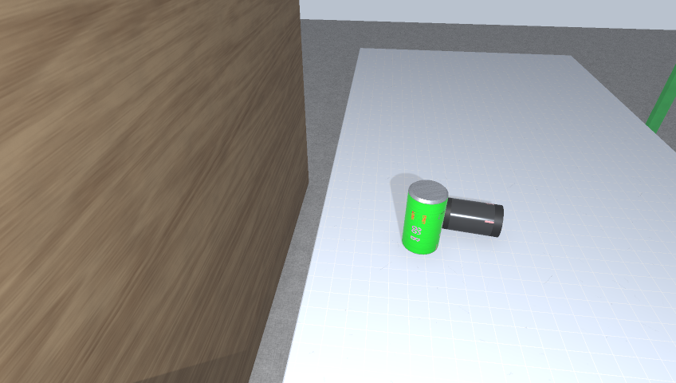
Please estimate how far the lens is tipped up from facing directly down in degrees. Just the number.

53

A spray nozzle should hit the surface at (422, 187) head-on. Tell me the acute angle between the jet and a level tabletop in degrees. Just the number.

90

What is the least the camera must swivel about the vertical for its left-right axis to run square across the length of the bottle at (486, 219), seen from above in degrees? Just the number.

76

